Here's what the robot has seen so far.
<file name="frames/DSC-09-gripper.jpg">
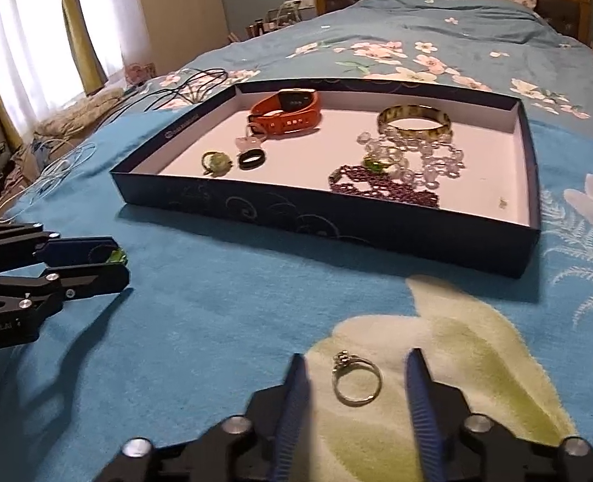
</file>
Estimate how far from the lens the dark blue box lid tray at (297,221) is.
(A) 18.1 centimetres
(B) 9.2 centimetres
(A) 18.1 centimetres
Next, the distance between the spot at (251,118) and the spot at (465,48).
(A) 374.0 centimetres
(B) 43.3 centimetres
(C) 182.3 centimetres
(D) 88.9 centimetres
(D) 88.9 centimetres
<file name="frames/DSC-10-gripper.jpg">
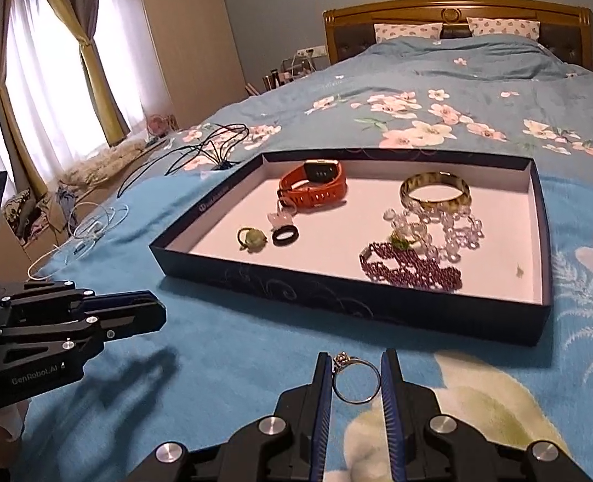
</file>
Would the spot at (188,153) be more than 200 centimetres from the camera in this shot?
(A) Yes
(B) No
(B) No
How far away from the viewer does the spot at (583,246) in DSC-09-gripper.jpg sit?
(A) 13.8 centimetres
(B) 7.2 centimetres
(A) 13.8 centimetres
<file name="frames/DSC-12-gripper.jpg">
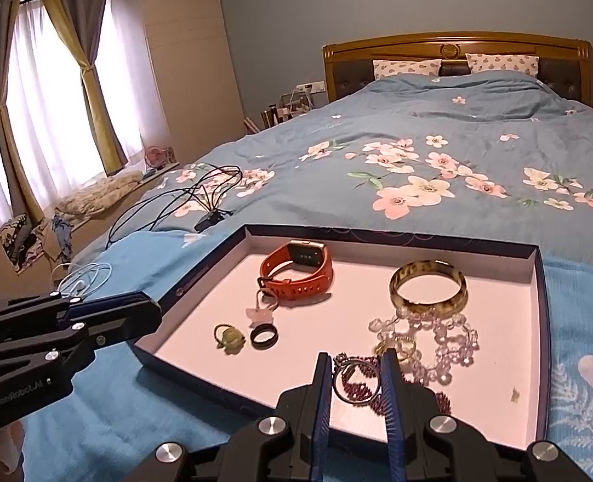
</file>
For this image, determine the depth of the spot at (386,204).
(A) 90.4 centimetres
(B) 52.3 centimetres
(B) 52.3 centimetres
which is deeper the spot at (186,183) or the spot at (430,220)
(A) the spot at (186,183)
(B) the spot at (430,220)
(A) the spot at (186,183)
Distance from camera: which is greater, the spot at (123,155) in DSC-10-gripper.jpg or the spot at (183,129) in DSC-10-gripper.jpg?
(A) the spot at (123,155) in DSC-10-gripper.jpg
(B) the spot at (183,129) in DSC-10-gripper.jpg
(B) the spot at (183,129) in DSC-10-gripper.jpg
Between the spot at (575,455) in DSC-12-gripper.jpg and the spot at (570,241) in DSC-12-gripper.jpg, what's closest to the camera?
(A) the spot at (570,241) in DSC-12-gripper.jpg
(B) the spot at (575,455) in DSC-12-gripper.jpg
(B) the spot at (575,455) in DSC-12-gripper.jpg
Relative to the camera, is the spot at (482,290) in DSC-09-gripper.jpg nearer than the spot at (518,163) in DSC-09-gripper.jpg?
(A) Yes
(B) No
(A) Yes
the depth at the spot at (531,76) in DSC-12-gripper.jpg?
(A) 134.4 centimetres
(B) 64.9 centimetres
(A) 134.4 centimetres
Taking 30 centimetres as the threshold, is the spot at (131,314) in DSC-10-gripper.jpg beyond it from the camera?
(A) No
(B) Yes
(A) No
